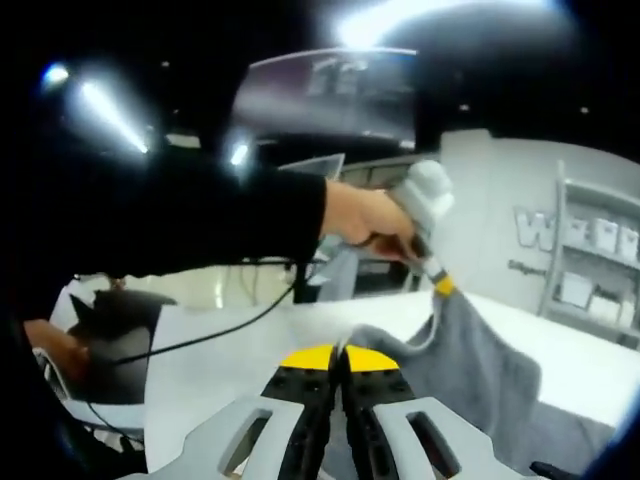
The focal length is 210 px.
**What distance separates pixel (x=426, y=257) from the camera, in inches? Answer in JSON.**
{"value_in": 10}

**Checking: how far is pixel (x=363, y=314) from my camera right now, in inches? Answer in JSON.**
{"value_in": 21}

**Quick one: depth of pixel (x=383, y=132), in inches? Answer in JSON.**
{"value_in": 18}

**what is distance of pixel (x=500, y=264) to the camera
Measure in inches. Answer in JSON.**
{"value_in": 76}

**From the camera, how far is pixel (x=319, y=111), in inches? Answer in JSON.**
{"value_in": 19}

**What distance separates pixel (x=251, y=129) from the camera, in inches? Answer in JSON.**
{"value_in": 22}

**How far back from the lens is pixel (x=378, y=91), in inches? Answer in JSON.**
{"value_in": 17}

